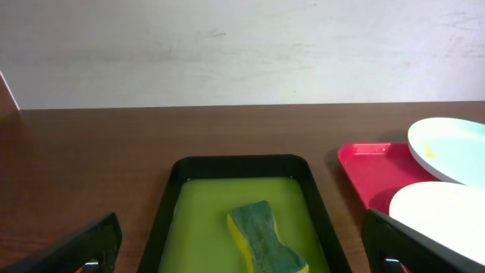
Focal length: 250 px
1. To get to the white plate at (438, 208) in this view, which way must the sponge at (270, 258) slide, left or right?
right
2. Which vertical direction in the image takes the gripper toward the sponge at (270, 258), down or up?
down
3. Which way does the sponge at (270, 258) have to go in the picture to reach the white plate at (438, 208)? Up or down?
up
